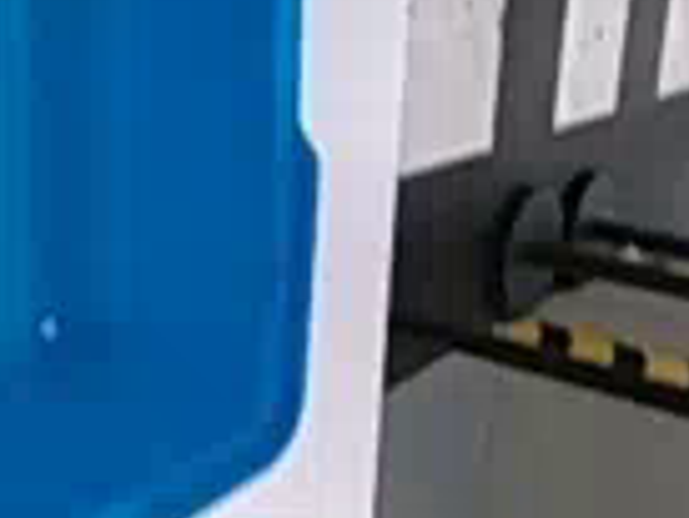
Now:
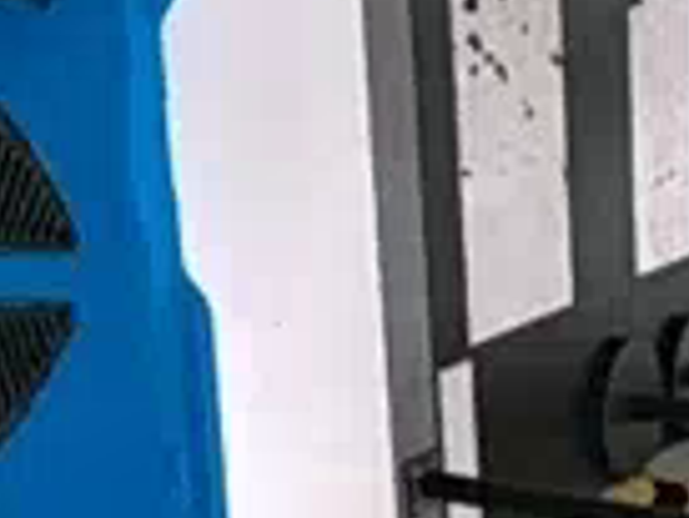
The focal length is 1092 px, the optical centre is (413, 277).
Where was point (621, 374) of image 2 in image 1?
[526, 221]
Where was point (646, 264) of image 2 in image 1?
[563, 118]
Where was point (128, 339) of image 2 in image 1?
[251, 177]
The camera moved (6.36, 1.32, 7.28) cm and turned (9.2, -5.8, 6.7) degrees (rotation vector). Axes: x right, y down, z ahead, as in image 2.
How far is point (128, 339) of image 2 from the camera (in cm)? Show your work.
Same point in image 1: (251, 177)
Lens distortion: small
Corrected for the turn = (251, 177) rotated by (-9.2, 5.8, -6.7) degrees = (363, 366)
Disparity in x = 363 − 128 = 235 px
Pixels from centre = 363 − 413 = -50 px
Depth = (focal length × move right − pixels from centre × move ahead) ÷ disparity = (1092 × 6.36 − (-50) × 7.28) ÷ 235 = (6945.12 − (-364)) ÷ 235 = 7309.12 ÷ 235 = 31.1 cm
